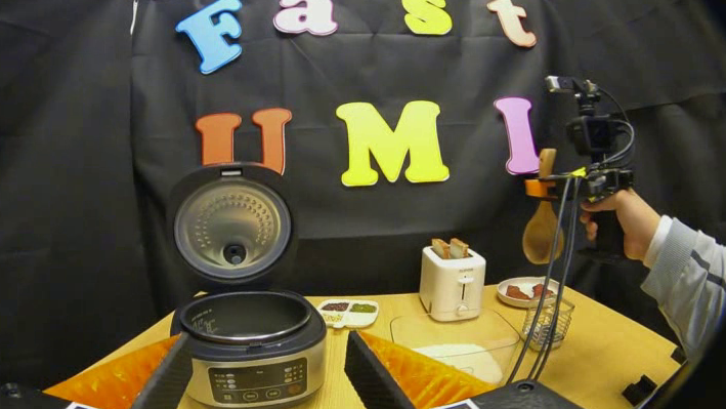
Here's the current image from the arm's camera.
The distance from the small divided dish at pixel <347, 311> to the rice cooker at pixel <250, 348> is 473 mm.
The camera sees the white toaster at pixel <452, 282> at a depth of 704 mm.
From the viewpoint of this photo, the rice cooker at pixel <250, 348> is 346 mm away.
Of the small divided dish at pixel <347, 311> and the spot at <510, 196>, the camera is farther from the spot at <510, 196>.
